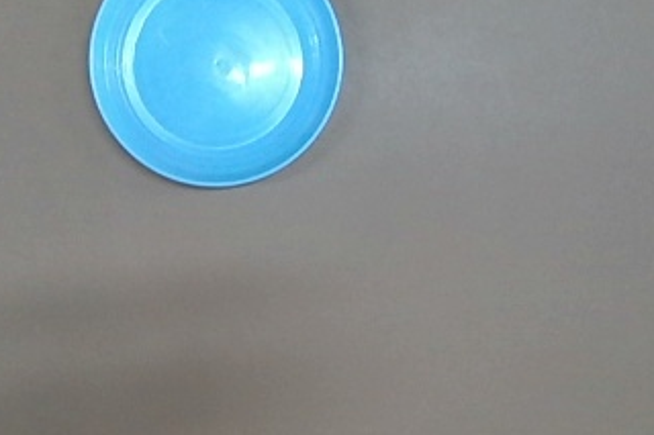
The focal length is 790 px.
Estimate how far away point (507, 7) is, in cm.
63.5
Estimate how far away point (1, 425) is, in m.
0.65
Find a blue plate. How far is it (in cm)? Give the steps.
Pixel: (217, 43)
Edge pixels: (90, 60), (342, 60)
Apparent span = 342 − 90 = 252 px
Physical span ≈ 19.7 cm
Depth = focal length × physical span ÷ apparent span = 790 × 19.7 ÷ 252 = 61.8 cm
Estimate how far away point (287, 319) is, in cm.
64.2
